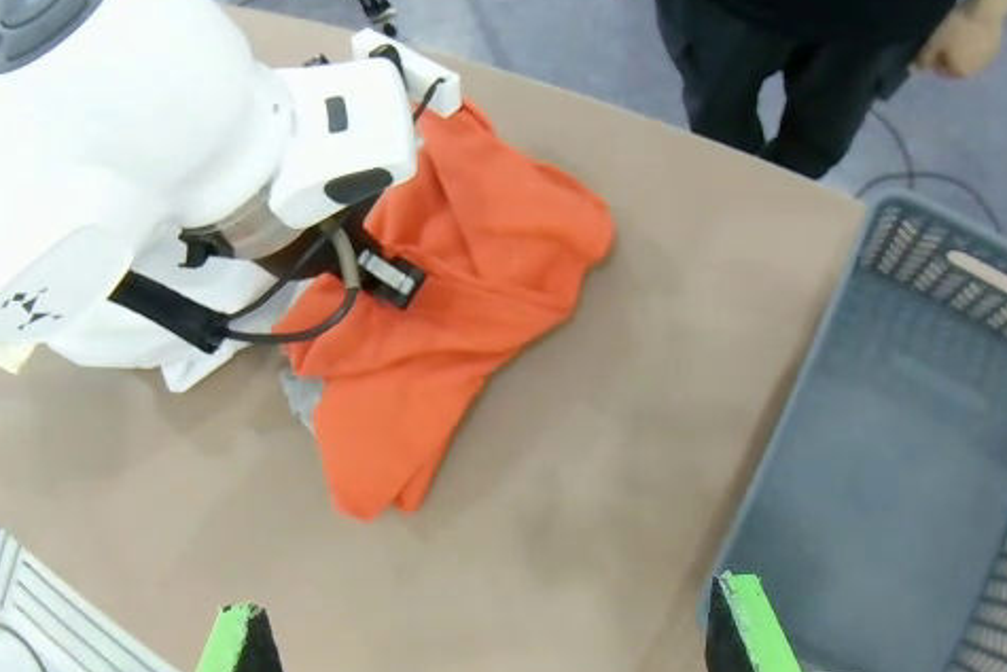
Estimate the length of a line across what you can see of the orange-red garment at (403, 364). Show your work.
Actual size: about 27.9 cm
Opposite edges: (329, 488), (529, 158)
Size in pixels = sqrt((529 - 329)^2 + (488 - 158)^2) = 386 px
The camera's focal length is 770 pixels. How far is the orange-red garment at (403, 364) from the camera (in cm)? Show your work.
Distance from the camera = focal length * actual size / size in pixels = 770 * 27.9 / 386 = 55.7 cm
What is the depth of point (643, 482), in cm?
56.3
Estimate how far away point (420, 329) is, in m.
0.53
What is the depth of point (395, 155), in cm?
33.2
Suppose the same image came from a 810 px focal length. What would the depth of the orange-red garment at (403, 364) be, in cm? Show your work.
Distance from the camera = focal length * actual size / size in pixels = 810 * 27.9 / 386 = 58.5 cm
